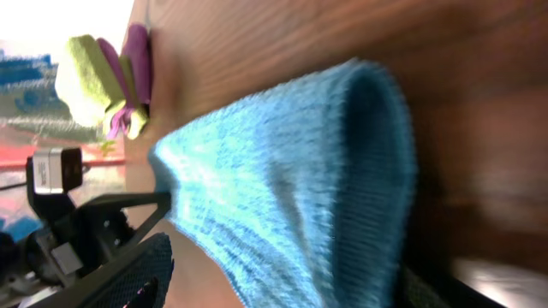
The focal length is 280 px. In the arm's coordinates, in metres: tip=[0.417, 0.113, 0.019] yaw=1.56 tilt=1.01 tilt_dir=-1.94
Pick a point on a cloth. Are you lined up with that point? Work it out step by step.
Cloth: pixel (286, 171)
Going straight down, the gripper lands at: (288, 249)
Gap right in the image ~ 0.002 m
Gap up in the image ~ 0.029 m
Image right, in the arm's axes = (cos(yaw), sin(yaw)) = (cos(1.56), sin(1.56)) = (0.011, 1.000)
Image up, in the arm's axes = (-sin(yaw), cos(yaw)) = (-1.000, 0.011)
Move = gap right * image right + gap up * image up = 0.002 * (0.011, 1.000) + 0.029 * (-1.000, 0.011) = (-0.029, 0.002) m
Goal = tip + move = (0.417, 0.113) + (-0.029, 0.002) = (0.388, 0.115) m
Length of the move = sqrt((-0.029)**2 + 0.002**2) = 0.029 m
Lined up (within 0.02 m)? 0.029 >= 0.02, so no
